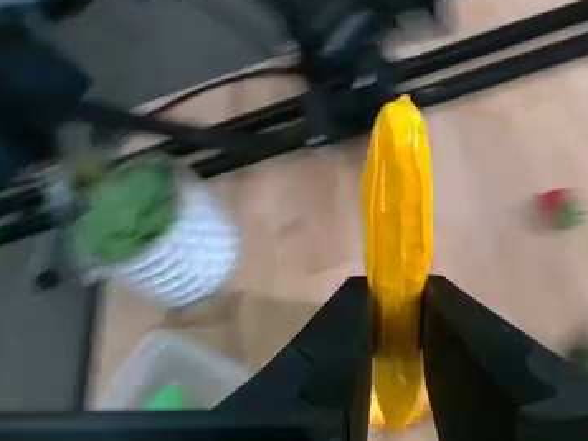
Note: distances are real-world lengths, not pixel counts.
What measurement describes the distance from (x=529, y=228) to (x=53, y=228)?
0.636 m

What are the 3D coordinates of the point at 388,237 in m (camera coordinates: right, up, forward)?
(0.018, -0.003, 0.099)

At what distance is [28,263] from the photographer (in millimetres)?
2147

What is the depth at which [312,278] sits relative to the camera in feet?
1.944

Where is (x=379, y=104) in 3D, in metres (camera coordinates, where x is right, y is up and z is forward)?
(0.105, 0.141, 0.646)

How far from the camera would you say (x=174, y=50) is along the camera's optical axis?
2048mm

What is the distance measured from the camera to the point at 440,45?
27.15 inches

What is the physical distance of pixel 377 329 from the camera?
10.4 centimetres

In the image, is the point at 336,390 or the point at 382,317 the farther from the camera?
the point at 382,317

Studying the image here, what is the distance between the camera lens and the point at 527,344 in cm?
7.2

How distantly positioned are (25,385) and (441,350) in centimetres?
203.8

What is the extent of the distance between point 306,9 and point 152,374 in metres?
0.399

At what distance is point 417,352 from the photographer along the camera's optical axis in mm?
103

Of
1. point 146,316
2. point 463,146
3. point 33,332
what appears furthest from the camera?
point 33,332

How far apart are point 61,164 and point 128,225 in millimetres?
102

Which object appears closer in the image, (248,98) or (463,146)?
(463,146)

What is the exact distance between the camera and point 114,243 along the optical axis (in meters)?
0.528

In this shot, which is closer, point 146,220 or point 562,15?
point 146,220

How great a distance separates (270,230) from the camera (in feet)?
2.127

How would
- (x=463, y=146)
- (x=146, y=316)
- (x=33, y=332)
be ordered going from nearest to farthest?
(x=463, y=146) < (x=146, y=316) < (x=33, y=332)

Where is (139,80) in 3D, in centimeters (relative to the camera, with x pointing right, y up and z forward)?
(-56.1, 51.7, 202.7)

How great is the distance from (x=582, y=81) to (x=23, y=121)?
616 mm

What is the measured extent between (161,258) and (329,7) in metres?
0.305
